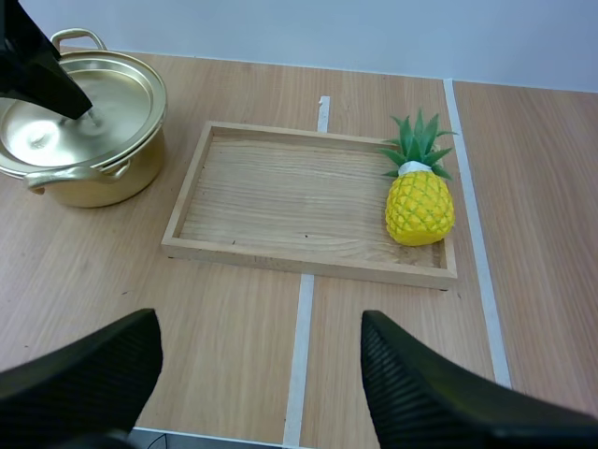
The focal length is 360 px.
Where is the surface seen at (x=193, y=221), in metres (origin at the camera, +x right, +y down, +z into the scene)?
(-0.104, -0.007, 0.351)

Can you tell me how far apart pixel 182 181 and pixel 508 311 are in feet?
1.124

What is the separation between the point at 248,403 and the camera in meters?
0.276

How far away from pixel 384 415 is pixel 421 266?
0.848 ft

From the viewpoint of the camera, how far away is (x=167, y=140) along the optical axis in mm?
418

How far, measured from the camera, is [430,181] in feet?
1.026

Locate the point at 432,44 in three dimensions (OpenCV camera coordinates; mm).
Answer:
(165, -232, 454)

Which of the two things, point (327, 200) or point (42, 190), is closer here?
point (42, 190)

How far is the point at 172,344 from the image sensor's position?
0.297m

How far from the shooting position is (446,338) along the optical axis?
12.06 inches

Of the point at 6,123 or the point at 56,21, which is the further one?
the point at 56,21

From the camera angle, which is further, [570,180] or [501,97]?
[501,97]

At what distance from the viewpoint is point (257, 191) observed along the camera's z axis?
372mm

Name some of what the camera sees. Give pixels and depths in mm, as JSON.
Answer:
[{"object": "wooden tray", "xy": [281, 200], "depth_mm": 367}, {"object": "pineapple", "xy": [420, 205], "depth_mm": 301}]

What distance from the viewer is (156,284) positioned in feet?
1.065

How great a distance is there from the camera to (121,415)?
93 millimetres

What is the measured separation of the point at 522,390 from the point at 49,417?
1.068ft
